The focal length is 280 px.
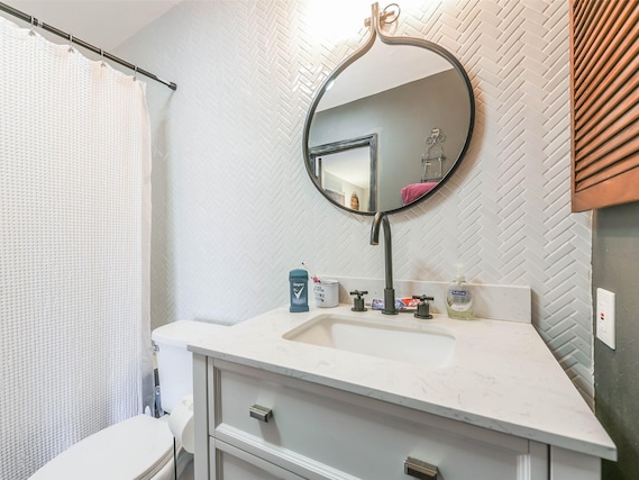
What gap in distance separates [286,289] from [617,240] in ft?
3.27

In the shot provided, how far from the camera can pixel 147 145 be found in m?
1.43

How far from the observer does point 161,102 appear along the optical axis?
5.24 ft

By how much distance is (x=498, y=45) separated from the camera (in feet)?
2.80

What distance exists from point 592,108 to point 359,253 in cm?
70

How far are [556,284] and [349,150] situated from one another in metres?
0.76

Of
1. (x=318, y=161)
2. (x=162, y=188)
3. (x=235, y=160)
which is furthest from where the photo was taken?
(x=162, y=188)

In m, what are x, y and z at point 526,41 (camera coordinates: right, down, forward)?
(0.59, -0.57, 0.82)

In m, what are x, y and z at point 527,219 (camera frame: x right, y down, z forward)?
(0.60, -0.06, 0.83)

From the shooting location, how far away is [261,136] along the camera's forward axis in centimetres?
126

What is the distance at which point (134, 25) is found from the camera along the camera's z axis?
1635 mm

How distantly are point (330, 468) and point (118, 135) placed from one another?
1.55 m

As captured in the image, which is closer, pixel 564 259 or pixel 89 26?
pixel 564 259

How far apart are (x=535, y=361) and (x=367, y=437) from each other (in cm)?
37

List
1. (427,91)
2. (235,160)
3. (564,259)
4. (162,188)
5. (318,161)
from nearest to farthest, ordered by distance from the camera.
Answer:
(564,259) → (427,91) → (318,161) → (235,160) → (162,188)

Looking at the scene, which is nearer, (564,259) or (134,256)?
(564,259)

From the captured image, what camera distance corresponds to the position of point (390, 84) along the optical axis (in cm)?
99

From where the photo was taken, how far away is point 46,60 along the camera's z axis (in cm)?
109

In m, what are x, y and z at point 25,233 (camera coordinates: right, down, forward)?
(-1.10, -0.03, 1.02)

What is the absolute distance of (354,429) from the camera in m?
0.52

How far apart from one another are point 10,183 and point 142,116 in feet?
2.08

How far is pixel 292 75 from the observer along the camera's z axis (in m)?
1.18

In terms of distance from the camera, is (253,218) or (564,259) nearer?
(564,259)
